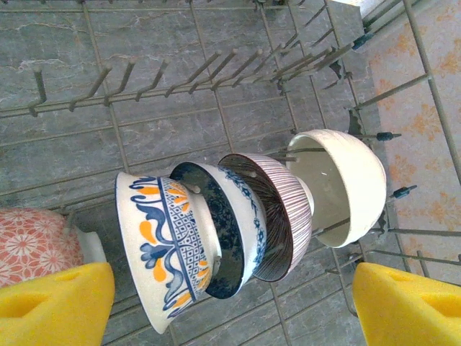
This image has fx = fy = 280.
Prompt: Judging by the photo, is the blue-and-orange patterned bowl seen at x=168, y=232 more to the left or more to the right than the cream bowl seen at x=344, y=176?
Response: Left.

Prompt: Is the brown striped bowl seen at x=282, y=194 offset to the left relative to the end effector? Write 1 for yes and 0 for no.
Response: 0

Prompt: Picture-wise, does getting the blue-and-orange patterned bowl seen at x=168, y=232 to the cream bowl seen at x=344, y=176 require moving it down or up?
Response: Up.

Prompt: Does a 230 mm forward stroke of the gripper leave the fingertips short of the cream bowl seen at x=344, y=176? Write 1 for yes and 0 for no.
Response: 0

